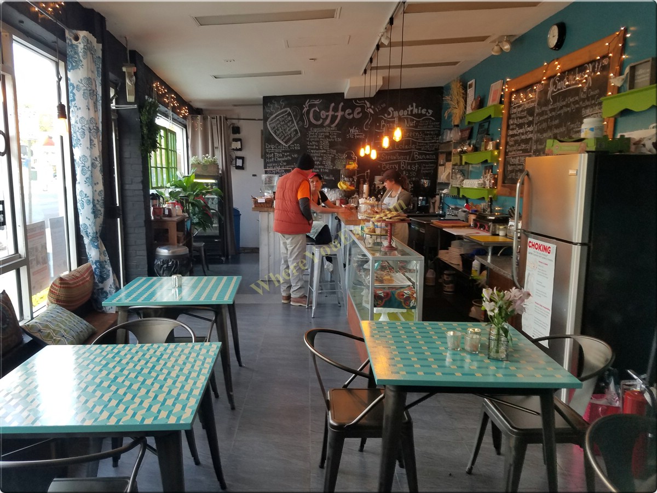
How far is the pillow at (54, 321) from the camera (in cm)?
326.0
